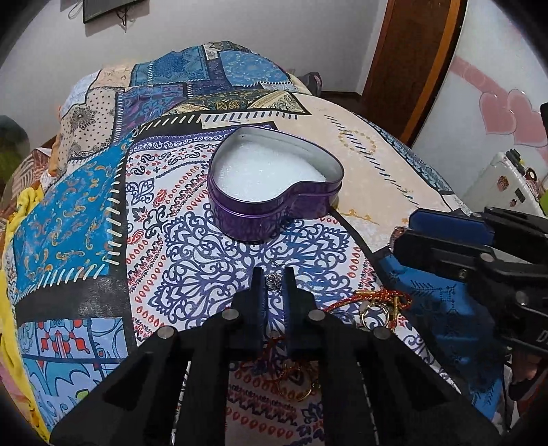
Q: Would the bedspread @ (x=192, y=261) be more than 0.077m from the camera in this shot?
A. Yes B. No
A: A
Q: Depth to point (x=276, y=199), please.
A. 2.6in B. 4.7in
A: B
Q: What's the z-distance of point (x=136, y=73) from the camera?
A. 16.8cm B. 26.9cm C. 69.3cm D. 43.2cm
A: D
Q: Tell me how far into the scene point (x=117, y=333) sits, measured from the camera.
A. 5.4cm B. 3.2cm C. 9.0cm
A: C
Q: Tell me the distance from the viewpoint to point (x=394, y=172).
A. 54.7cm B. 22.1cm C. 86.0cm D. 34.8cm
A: B
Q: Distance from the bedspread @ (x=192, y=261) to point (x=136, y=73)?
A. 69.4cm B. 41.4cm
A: A
